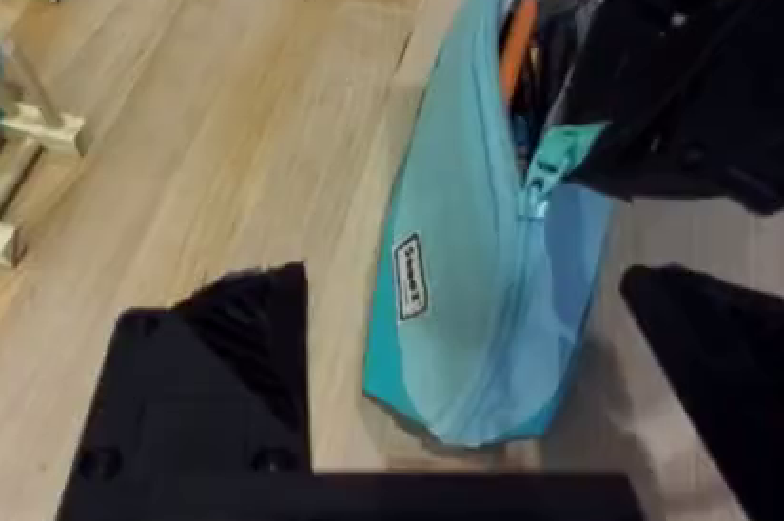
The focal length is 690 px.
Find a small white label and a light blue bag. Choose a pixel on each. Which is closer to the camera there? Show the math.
Small white label: pixel (406, 257), depth ~ 27.6 cm
Light blue bag: pixel (491, 248), depth ~ 22.7 cm
Depths: 22.7 < 27.6
Closer to the camera: light blue bag
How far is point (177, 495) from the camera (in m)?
0.097
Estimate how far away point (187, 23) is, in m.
0.406
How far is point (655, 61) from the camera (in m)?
0.190
